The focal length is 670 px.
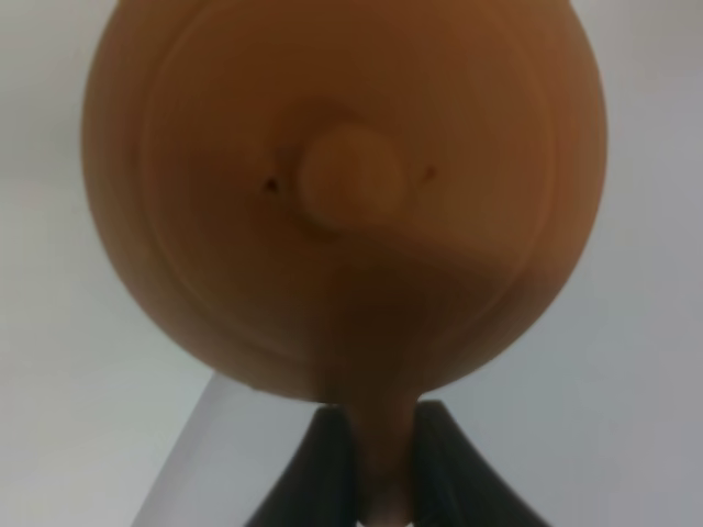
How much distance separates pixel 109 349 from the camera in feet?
0.973

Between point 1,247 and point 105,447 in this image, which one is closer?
point 1,247

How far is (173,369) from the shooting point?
13.84 inches

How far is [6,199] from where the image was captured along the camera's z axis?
0.202 metres

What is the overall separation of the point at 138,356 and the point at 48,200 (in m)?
0.122

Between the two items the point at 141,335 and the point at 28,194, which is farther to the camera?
the point at 141,335

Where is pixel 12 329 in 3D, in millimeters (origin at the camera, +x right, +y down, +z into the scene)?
(-123, 24, 244)

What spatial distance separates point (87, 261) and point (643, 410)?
0.997ft

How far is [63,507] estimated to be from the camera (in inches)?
14.52

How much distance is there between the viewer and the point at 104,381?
1.023 ft

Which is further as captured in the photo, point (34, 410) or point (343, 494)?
point (34, 410)

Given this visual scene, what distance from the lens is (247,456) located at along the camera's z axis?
0.421 metres

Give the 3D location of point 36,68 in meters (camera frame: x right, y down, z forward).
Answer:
(-0.084, -0.052, 0.180)

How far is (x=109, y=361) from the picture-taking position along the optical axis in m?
0.303

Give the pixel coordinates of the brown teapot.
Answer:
(342,198)

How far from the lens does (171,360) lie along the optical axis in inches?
13.54

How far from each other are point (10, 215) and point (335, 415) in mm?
147

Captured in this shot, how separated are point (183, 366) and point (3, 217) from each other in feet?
0.547
